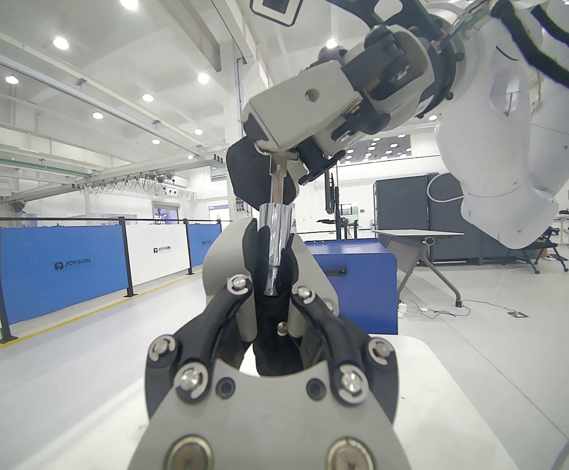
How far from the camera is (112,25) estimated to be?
274.3cm

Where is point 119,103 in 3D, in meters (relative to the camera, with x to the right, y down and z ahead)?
(-3.106, -2.753, 4.120)

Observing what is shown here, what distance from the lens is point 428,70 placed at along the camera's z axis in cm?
11.3

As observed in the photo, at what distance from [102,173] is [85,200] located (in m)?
0.91

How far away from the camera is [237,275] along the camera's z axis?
9.5 cm

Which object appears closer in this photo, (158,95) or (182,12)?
(182,12)

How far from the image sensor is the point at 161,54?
3.42m

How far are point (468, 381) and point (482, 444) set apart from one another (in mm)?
1296

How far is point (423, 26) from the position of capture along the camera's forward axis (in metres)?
0.12

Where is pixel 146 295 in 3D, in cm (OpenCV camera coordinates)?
(-194.8, 87.2, 324.5)

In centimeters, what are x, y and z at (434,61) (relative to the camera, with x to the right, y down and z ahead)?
(10.8, -11.8, 13.0)

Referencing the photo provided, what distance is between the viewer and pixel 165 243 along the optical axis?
402.5 centimetres

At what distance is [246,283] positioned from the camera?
0.303 ft

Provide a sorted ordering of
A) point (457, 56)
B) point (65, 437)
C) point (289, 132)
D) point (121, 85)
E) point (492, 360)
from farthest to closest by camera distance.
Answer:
point (121, 85) → point (492, 360) → point (65, 437) → point (457, 56) → point (289, 132)

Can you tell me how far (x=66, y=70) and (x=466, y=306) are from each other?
6395 mm

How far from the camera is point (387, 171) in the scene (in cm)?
537.8

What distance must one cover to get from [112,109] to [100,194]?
2055 mm

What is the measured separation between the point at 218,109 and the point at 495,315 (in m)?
6.00

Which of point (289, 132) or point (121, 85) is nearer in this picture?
point (289, 132)

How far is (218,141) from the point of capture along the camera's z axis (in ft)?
19.45

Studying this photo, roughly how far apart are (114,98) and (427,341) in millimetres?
6047

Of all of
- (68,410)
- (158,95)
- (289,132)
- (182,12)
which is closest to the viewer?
(289,132)

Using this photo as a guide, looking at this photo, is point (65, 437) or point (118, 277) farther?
point (118, 277)
